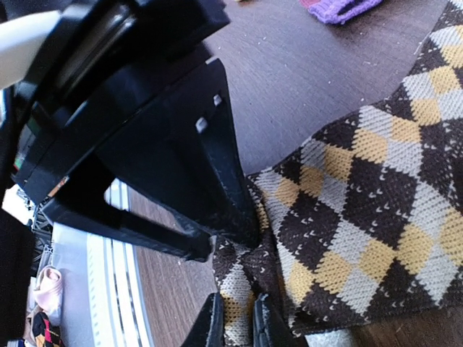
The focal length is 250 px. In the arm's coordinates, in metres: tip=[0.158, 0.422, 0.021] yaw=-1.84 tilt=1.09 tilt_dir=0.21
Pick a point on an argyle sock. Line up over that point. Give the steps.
Argyle sock: pixel (360, 209)
Going straight down, the gripper lands at: (239, 303)
Offset right in the picture ≈ 0.053 m
Offset up in the picture ≈ 0.029 m
Picture right, in the arm's axes = (cos(yaw), sin(yaw)) = (cos(-1.84), sin(-1.84)) = (-0.266, -0.964)
Picture up, in the arm's axes = (-sin(yaw), cos(yaw)) = (0.964, -0.266)
Move = offset right × picture right + offset up × picture up = 0.053 × (-0.266, -0.964) + 0.029 × (0.964, -0.266) = (0.014, -0.059) m
Target = tip + move = (0.158, 0.422) + (0.014, -0.059) = (0.172, 0.363) m
Distance to move = √(0.014² + (-0.059)²) = 0.061 m
Already lined up (within 0.02 m)? 0.061 ≥ 0.02, so no
